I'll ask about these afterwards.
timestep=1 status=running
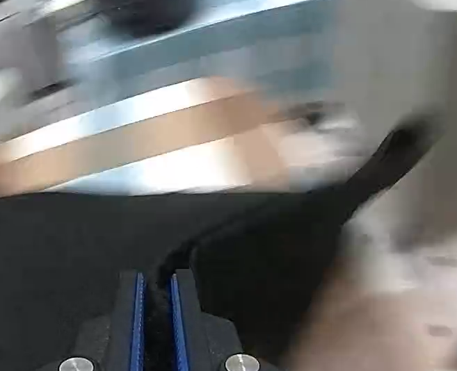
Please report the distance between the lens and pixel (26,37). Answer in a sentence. It's about 1401 mm away.
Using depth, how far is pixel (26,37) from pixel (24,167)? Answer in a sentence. That's roughly 1250 mm.
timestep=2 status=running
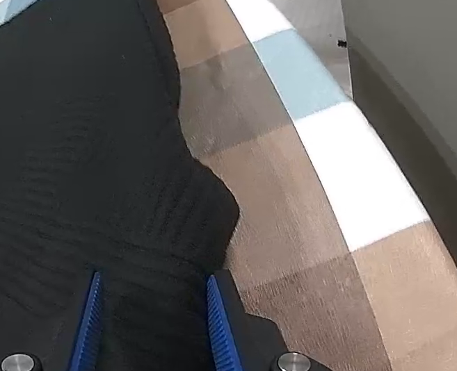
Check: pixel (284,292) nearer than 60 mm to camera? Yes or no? no
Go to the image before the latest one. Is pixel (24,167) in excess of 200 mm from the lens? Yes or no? yes
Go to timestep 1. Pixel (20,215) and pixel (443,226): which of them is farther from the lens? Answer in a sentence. Pixel (443,226) sits farther back.
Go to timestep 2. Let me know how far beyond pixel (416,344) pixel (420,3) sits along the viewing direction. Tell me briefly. By about 101 mm.
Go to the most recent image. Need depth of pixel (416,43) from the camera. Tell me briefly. Estimated at 267 mm.
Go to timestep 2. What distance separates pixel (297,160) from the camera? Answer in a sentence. Its depth is about 191 mm.
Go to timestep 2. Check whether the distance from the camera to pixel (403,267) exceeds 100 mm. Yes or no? yes
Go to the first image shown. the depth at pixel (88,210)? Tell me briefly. About 343 mm from the camera.
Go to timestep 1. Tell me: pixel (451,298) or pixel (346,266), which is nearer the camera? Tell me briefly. Pixel (346,266).
